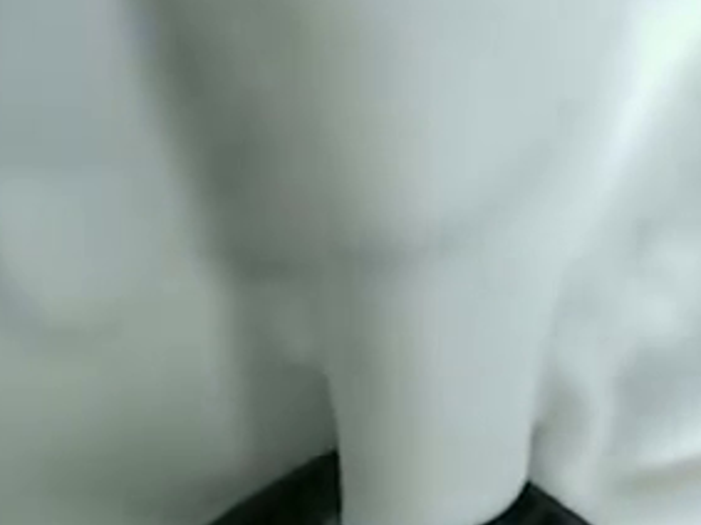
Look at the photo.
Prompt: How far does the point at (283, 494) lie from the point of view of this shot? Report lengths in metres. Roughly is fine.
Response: 0.12

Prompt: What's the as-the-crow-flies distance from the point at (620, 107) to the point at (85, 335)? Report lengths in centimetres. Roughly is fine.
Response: 7

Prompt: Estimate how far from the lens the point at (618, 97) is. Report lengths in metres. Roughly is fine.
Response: 0.12

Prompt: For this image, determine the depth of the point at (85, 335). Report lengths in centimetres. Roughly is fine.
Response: 13

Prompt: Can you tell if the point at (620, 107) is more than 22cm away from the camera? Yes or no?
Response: No.

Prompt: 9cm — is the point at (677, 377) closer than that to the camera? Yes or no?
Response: No.

